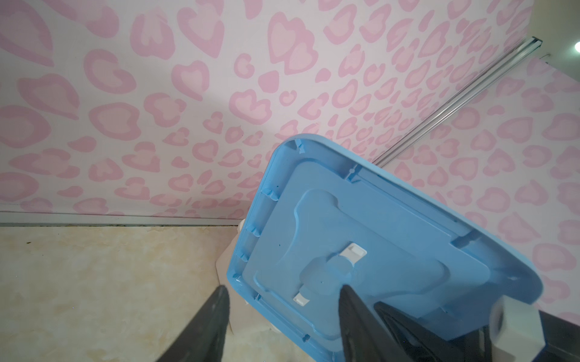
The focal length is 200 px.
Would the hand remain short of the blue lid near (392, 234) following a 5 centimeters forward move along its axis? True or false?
true
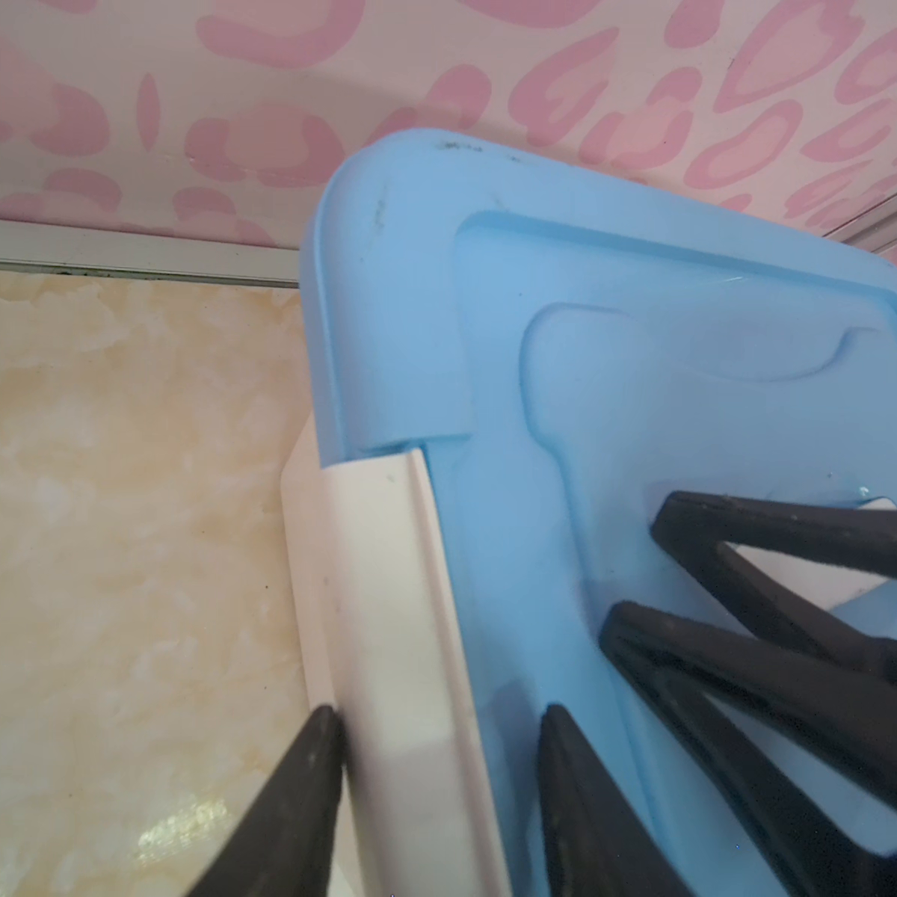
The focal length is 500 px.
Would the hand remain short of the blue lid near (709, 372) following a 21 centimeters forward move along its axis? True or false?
false
